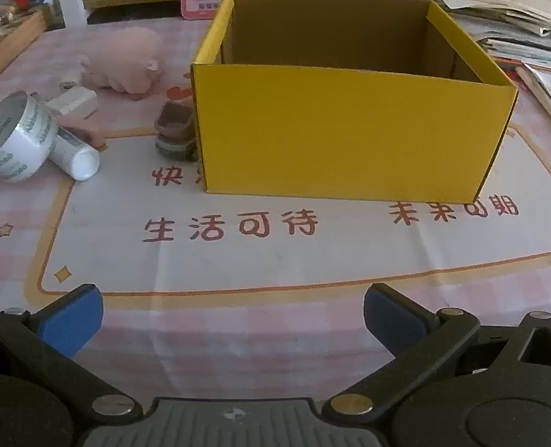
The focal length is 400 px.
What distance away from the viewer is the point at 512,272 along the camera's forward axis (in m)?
0.287

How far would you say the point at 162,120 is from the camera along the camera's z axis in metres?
0.345

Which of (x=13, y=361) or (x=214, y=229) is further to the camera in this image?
(x=214, y=229)

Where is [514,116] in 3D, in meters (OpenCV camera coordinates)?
(0.317, -0.131, 0.449)

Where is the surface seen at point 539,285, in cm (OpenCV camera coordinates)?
(21.6, 5.4, 27.7)

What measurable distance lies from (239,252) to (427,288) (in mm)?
140

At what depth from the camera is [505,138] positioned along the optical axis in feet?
1.351

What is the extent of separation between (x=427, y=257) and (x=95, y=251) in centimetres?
25.3

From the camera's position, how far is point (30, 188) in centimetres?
33.1

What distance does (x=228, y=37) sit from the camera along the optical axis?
0.378 metres

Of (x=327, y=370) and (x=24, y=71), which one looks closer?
(x=327, y=370)

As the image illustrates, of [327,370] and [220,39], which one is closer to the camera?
[327,370]

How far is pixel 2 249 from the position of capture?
0.280 m

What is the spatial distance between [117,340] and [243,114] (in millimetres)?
180

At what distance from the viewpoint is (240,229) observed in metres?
0.309

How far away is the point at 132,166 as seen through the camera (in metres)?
0.356
